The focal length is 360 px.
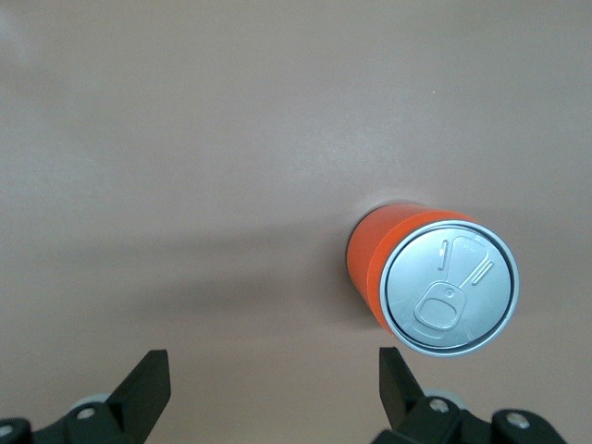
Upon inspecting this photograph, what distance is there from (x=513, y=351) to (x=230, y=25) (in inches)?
29.30

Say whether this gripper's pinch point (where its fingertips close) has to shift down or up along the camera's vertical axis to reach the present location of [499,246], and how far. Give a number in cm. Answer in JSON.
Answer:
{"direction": "up", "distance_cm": 3.3}

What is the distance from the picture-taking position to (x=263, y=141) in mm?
594

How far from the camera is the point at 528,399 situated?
2.133 feet

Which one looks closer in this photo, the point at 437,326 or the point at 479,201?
the point at 437,326

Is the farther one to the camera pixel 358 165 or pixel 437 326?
pixel 358 165

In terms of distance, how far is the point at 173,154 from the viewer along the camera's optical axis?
1.952ft

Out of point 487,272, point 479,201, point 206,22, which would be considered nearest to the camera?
point 487,272

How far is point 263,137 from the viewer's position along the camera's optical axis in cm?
59.3

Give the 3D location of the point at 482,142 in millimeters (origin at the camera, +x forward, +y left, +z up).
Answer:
(597, -309, 135)

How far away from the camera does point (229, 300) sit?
62.5 centimetres

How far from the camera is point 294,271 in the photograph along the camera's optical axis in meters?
0.620

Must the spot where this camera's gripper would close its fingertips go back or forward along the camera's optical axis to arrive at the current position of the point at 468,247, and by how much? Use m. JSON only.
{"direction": "forward", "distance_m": 0.249}

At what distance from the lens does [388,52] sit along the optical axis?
579 mm

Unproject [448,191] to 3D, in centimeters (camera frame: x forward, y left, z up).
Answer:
(60.6, -25.4, 5.4)

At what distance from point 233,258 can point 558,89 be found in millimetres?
612

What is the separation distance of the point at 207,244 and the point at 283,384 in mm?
286

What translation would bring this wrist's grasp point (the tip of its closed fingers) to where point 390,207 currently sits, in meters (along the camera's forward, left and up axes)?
(0.401, -0.157, 0.085)

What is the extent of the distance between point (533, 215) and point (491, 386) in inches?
12.46

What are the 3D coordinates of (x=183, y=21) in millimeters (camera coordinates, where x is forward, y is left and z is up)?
(571, 185, 325)

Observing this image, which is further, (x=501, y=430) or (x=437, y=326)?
(x=437, y=326)

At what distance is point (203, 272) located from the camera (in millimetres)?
618

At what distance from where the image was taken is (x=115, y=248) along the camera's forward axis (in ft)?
2.008

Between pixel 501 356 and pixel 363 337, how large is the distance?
0.254 m

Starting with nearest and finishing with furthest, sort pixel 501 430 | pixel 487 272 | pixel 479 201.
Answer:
1. pixel 501 430
2. pixel 487 272
3. pixel 479 201

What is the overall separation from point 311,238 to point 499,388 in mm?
444

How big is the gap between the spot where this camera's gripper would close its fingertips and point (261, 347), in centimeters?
50.1
